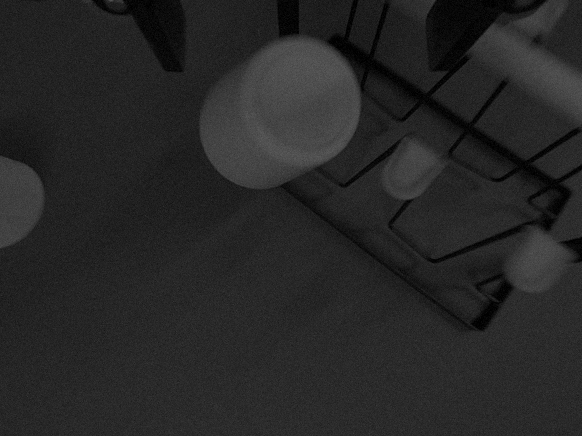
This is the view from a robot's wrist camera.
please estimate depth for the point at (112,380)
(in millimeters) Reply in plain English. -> It's 311 mm away.
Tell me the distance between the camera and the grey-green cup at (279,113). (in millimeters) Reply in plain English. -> Around 168 mm.
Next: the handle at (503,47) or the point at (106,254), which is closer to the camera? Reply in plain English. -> The handle at (503,47) is closer to the camera.
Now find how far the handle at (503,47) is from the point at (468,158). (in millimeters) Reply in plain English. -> 186 mm
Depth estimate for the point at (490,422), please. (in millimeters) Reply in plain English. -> It's roughly 295 mm from the lens.
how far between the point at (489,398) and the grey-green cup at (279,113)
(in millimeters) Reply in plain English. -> 260 mm
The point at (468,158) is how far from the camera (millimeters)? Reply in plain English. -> Maybe 329 mm.
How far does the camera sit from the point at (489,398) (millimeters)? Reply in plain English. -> The depth is 298 mm.
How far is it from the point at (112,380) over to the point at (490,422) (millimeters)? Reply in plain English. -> It's about 275 mm.
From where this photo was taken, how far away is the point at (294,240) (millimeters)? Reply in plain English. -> Depth: 324 mm.
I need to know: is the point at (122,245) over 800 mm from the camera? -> no
